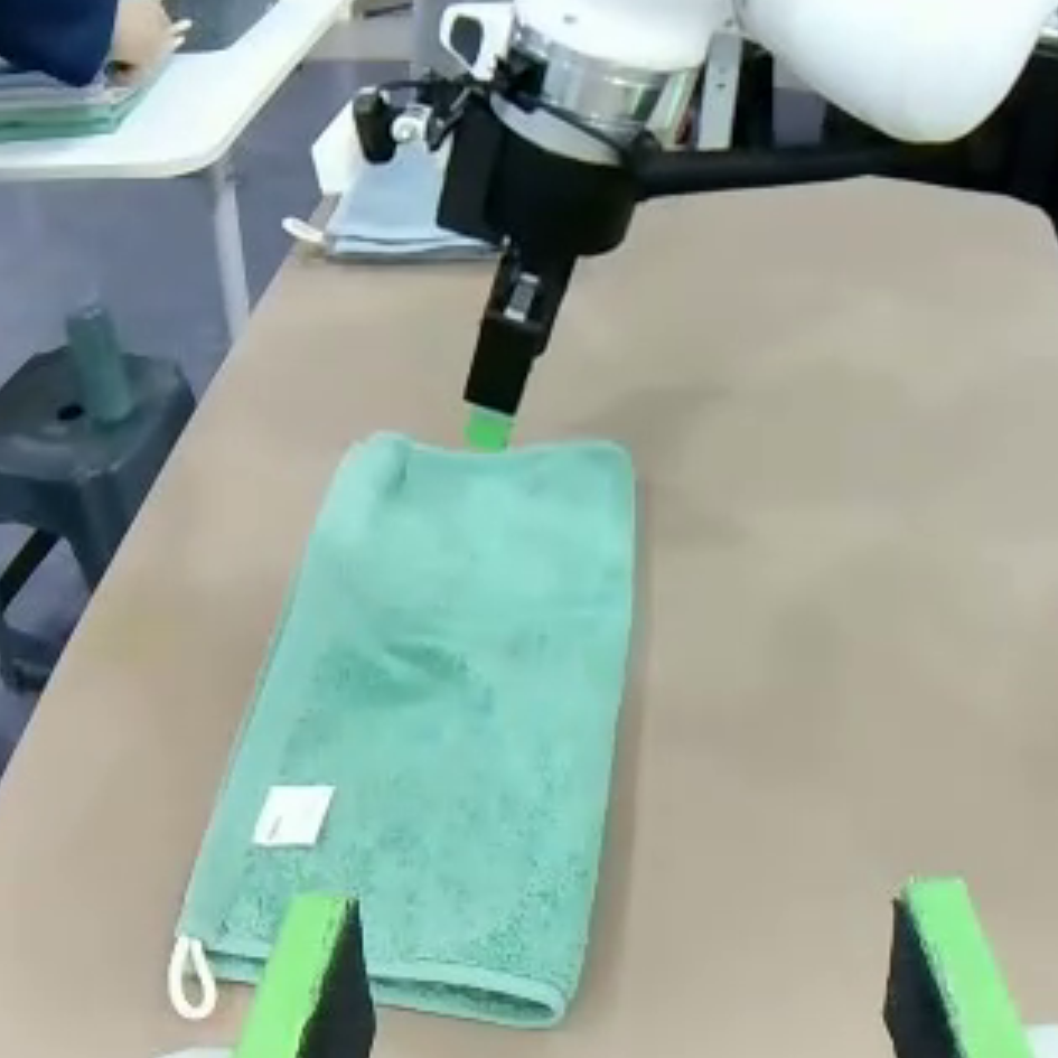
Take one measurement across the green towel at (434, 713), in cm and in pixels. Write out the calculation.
Real size ≈ 16.8 cm
Edges: (259, 685), (611, 742)
Size in pixels = √((611 - 259)² + (742 - 685)²) = 357 px
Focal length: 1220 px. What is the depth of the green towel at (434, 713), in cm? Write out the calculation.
Distance = focal length · real size / size in pixels = 1220 · 16.8 / 357 = 57.4 cm
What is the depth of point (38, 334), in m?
2.302
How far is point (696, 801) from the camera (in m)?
0.541
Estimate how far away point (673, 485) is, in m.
0.690
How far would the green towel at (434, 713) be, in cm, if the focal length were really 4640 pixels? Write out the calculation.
Distance = focal length · real size / size in pixels = 4640 · 16.8 / 357 = 218.4 cm
